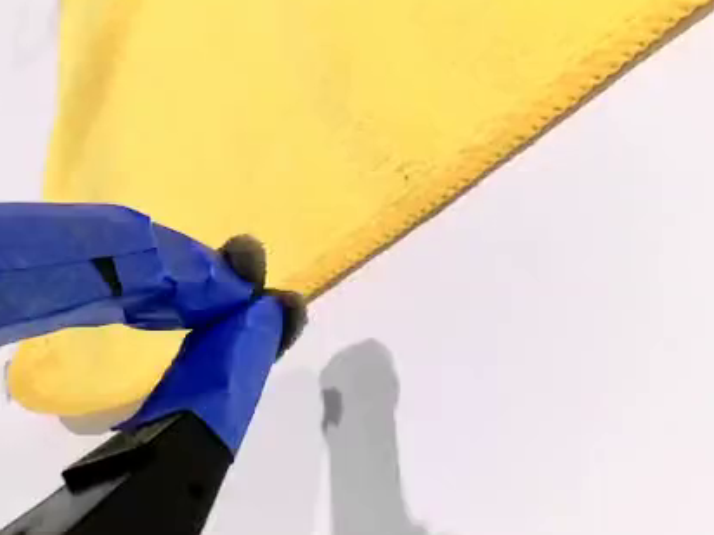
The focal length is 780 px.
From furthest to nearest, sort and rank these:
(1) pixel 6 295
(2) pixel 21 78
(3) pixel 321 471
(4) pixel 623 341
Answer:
(2) pixel 21 78 > (3) pixel 321 471 > (4) pixel 623 341 > (1) pixel 6 295

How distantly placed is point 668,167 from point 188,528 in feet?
0.28

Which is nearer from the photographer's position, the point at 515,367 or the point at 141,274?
the point at 141,274

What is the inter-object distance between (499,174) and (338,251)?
0.04 metres

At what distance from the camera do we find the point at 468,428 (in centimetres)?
13.4

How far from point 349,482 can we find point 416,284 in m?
0.04

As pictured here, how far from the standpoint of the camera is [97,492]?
86mm

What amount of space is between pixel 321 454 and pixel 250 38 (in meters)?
0.12

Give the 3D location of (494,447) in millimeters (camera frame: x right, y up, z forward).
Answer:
(22, -29, 130)

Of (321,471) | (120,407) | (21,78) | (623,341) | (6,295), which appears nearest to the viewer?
(6,295)

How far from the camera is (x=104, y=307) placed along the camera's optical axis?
9.6 centimetres

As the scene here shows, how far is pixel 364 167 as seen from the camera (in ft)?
0.55

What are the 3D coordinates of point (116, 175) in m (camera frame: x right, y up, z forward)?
(-0.080, 0.030, 0.257)

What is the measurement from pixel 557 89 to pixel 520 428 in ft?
0.19

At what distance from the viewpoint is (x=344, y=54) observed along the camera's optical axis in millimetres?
182

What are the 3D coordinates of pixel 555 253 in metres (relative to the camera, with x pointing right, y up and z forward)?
(0.033, 0.002, 0.130)

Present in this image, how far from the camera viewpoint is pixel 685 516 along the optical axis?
0.11m

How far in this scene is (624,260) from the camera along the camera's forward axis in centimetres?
12.1

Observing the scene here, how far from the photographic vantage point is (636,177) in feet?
0.40

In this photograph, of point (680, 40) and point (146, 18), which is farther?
point (146, 18)

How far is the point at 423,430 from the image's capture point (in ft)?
0.46

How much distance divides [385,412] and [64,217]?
0.07 meters

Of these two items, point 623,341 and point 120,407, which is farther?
point 120,407
